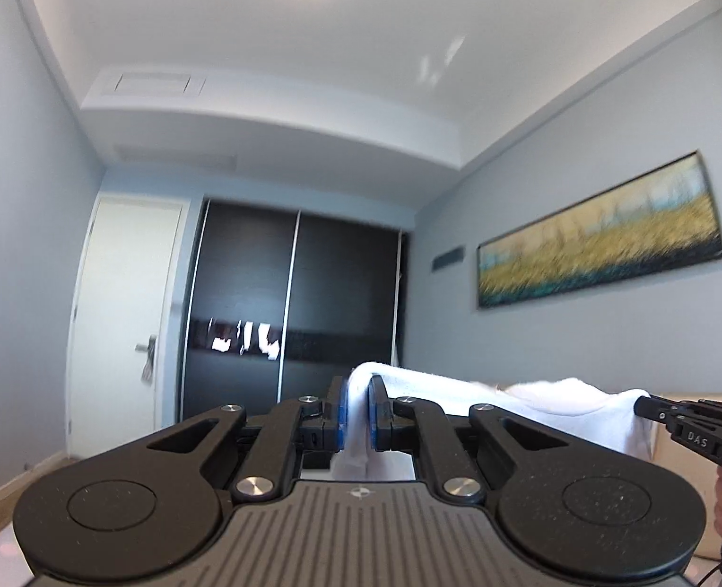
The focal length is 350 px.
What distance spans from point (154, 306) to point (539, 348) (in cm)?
255.9

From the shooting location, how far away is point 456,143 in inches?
94.51

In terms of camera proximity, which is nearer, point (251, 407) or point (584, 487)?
point (584, 487)

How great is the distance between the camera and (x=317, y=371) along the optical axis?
2736 millimetres

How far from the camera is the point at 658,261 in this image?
0.980 metres

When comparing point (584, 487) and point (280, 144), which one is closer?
point (584, 487)

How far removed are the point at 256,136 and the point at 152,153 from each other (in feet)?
2.911

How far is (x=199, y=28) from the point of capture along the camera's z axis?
1454 mm

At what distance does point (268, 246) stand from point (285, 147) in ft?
2.774

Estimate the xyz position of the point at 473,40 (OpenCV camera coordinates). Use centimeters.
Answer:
(63.4, -143.9, 155.1)

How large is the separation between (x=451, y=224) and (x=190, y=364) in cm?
225.3

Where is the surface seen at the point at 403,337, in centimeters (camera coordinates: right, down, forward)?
(36.8, 38.8, 305.6)

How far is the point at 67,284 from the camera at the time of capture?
6.501 ft

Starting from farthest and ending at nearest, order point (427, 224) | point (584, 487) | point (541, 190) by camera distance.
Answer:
1. point (427, 224)
2. point (541, 190)
3. point (584, 487)

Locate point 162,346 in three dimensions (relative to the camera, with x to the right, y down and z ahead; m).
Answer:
(-1.478, 0.388, 2.310)

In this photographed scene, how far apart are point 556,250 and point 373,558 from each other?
179.9 cm

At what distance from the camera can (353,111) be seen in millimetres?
2141

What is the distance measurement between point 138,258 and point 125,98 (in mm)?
1222

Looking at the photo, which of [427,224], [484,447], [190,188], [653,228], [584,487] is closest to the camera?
[584,487]

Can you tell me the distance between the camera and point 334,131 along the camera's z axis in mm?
2079

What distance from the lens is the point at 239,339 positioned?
258.3 centimetres

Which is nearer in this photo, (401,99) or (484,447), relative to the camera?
(484,447)

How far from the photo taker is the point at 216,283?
8.495 feet
